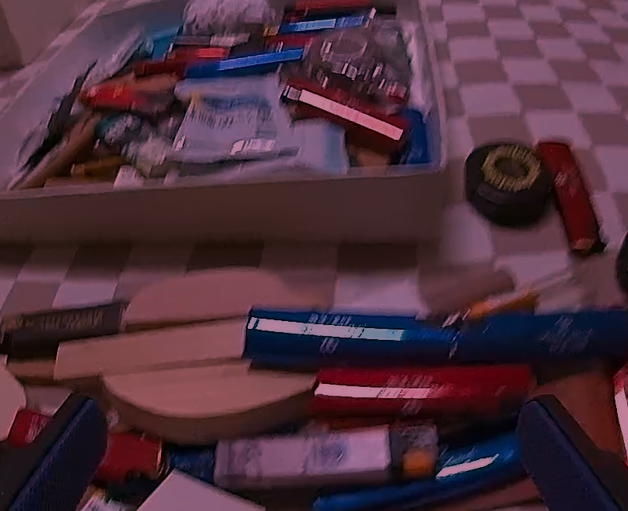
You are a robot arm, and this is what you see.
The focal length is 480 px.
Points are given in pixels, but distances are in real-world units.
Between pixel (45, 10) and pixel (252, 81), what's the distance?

400 mm.

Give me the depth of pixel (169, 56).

359 mm.

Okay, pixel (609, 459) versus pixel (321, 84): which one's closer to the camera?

Pixel (609, 459).

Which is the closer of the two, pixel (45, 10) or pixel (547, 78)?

Pixel (547, 78).

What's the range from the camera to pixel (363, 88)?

292 mm.

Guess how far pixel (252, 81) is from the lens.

296 mm.

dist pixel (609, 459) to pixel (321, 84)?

260 mm.

